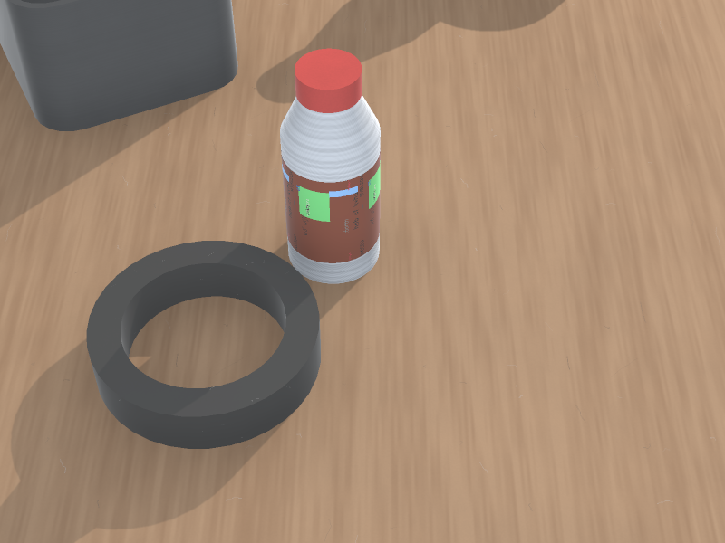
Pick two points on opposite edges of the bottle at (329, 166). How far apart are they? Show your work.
Real span ~ 4.6 cm
Edge pixels: (282, 166), (380, 166)
Apparent span = 380 - 282 = 98 px
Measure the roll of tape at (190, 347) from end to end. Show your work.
Real span ~ 10.4 cm
Edge pixels: (94, 372), (319, 316)
Apparent span = sqrt((319 - 94)**2 + (372 - 316)**2) = 232 px
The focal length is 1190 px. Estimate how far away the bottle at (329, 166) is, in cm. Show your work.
Depth = focal length * real span / apparent span = 1190 * 4.6 / 98 = 55.9 cm
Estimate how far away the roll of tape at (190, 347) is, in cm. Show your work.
Depth = focal length * real span / apparent span = 1190 * 10.4 / 232 = 53.3 cm
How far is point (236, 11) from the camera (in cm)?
76.0
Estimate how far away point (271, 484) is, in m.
0.52
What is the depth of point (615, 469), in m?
0.52
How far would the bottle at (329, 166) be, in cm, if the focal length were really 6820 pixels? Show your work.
Depth = focal length * real span / apparent span = 6820 * 4.6 / 98 = 320.1 cm
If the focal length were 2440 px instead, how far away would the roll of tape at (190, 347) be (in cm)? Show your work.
Depth = focal length * real span / apparent span = 2440 * 10.4 / 232 = 109.4 cm
